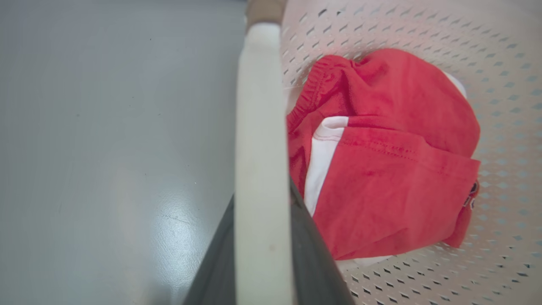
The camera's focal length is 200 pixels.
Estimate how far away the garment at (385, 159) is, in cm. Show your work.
True size ≈ 15.1 cm
Edge pixels: (373, 53), (397, 254)
Size in the image = √((397 - 373)² + (254 - 53)²) = 202 px
Depth = focal length × true size / size in the image = 200 × 15.1 / 202 = 15.0 cm
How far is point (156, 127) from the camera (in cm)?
17.4
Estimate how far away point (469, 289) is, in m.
0.16
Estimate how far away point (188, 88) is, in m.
0.18
